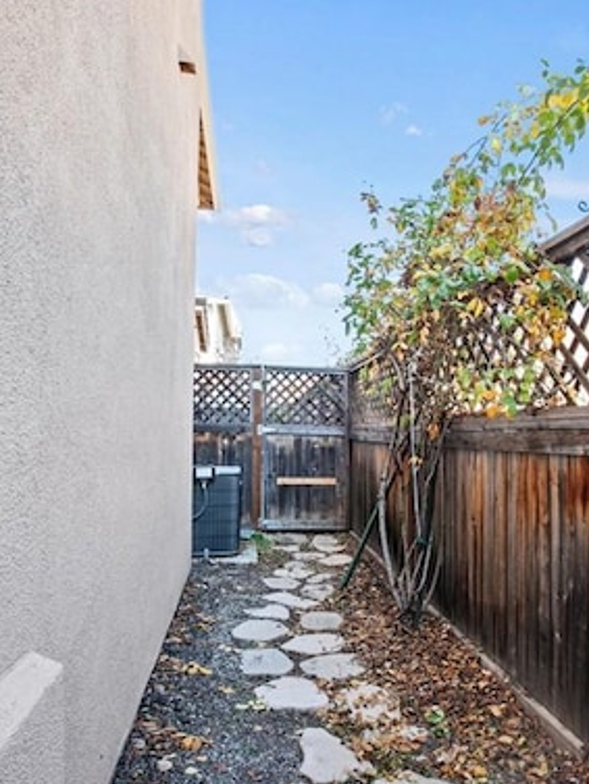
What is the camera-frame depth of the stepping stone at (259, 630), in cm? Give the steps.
Edge pixels: (232, 629), (288, 632)
True span across the view ≈ 34.3 cm
Span in pixels = √((288 - 232)² + (632 - 629)²) = 56 px
Focal length ≈ 620 px
Distance from the camera = focal length × true span / span in pixels = 620 × 34.3 / 56 = 379.8 cm
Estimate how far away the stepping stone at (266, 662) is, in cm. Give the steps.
Edge pixels: (239, 662), (293, 662)
True span across the view ≈ 28.3 cm
Span in pixels = 293 - 239 = 54 px
Distance from the camera = focal length × true span / span in pixels = 620 × 28.3 / 54 = 324.9 cm
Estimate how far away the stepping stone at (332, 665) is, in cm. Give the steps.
Edge pixels: (300, 669), (362, 666)
True span across the view ≈ 32.3 cm
Span in pixels = √((362 - 300)² + (669 - 666)²) = 62 px
Distance from the camera = focal length × true span / span in pixels = 620 × 32.3 / 62 = 323.0 cm
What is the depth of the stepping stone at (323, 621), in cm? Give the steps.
Edge pixels: (298, 621), (343, 621)
True span across the view ≈ 29.1 cm
Span in pixels = 343 - 298 = 45 px
Distance from the camera = focal length × true span / span in pixels = 620 × 29.1 / 45 = 400.9 cm
